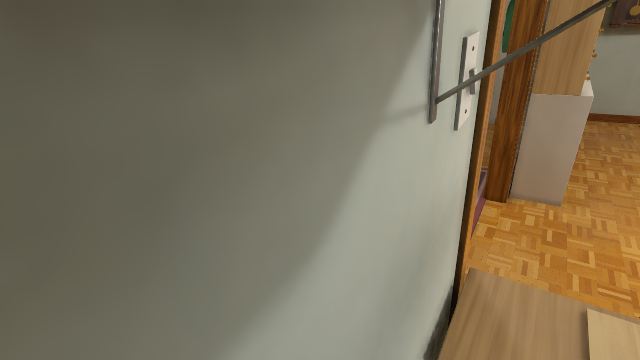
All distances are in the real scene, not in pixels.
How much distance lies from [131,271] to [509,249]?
82.77 inches

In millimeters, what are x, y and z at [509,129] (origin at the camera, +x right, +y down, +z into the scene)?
(1197, -319, 2001)

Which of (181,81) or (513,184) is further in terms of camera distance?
(513,184)

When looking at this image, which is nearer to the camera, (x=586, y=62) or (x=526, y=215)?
(x=586, y=62)

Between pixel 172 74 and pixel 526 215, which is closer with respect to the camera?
pixel 172 74

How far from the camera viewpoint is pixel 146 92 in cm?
8.7

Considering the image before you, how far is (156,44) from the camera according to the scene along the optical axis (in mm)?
87

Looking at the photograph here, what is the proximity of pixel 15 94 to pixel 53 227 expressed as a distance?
31 mm

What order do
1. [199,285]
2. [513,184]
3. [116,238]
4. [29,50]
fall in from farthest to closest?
[513,184] > [199,285] > [116,238] > [29,50]

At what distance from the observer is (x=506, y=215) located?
2.10 meters

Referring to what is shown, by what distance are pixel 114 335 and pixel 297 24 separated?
128mm

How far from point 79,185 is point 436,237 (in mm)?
457

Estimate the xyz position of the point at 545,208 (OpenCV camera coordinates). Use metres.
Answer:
(1.513, 0.191, 2.126)

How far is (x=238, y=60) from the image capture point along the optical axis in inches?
4.37

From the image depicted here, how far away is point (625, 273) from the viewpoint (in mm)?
1591

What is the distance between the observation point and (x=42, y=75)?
0.07 meters

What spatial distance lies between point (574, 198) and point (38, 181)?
280.3cm

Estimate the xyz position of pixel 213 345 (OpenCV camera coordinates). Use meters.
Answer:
(-0.043, 0.066, 0.127)

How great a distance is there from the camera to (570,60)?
69.85 inches

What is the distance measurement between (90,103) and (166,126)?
20 mm

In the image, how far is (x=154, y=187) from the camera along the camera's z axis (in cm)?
9.4

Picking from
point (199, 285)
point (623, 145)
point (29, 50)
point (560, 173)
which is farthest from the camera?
point (623, 145)

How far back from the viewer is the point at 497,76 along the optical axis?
133.40 inches
